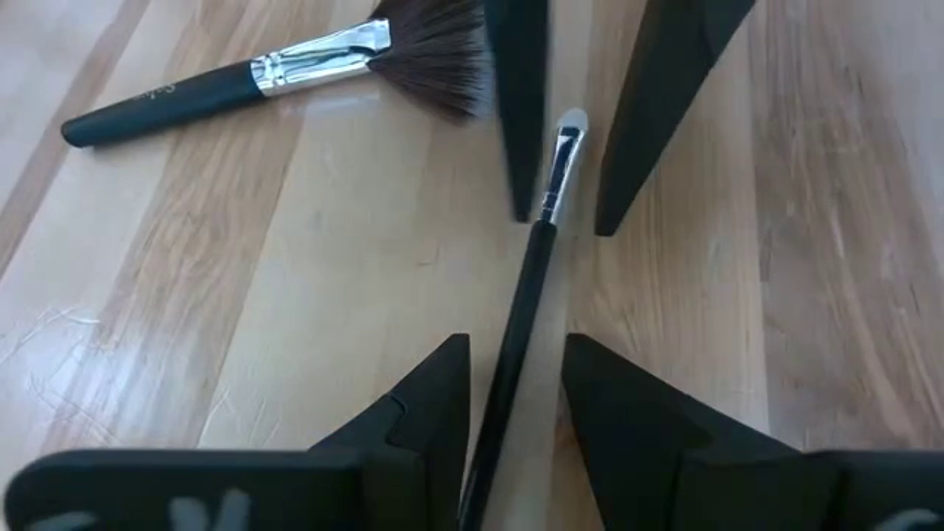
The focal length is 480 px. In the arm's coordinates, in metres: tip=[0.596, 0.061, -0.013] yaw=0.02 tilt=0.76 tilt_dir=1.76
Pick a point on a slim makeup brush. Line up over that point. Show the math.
Slim makeup brush: pixel (519, 319)
Going straight down, the gripper lands at: (519, 347)
Error right in the image: about 0.001 m
Error up in the image: about 0.002 m
Image right, in the arm's axes = (cos(yaw), sin(yaw)) = (cos(0.02), sin(0.02)) = (1.000, 0.020)
Image up, in the arm's axes = (-sin(yaw), cos(yaw)) = (-0.020, 1.000)
Move = error right * image right + error up * image up = 0.001 * (1.000, 0.020) + 0.002 * (-0.020, 1.000) = (0.001, 0.002) m
New position = tip + move = (0.596, 0.061) + (0.001, 0.002) = (0.597, 0.063) m
Length of the move = sqrt(0.001^2 + 0.002^2) = 0.002 m
Lined up before moving (within 0.02 m)? 0.002 < 0.02, so yes
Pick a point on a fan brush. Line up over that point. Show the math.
Fan brush: pixel (280, 74)
Going straight down, the gripper lands at: (519, 347)
Error right in the image: about -0.060 m
Error up in the image: about 0.070 m
Image right, in the arm's axes = (cos(yaw), sin(yaw)) = (cos(0.02), sin(0.02)) = (1.000, 0.020)
Image up, in the arm's axes = (-sin(yaw), cos(yaw)) = (-0.020, 1.000)
Move = error right * image right + error up * image up = -0.060 * (1.000, 0.020) + 0.070 * (-0.020, 1.000) = (-0.061, 0.069) m
New position = tip + move = (0.596, 0.061) + (-0.061, 0.069) = (0.535, 0.130) m
Length of the move = sqrt((-0.061)^2 + 0.069^2) = 0.092 m
Lined up before moving (within 0.02 m)? 0.092 >= 0.02, so no
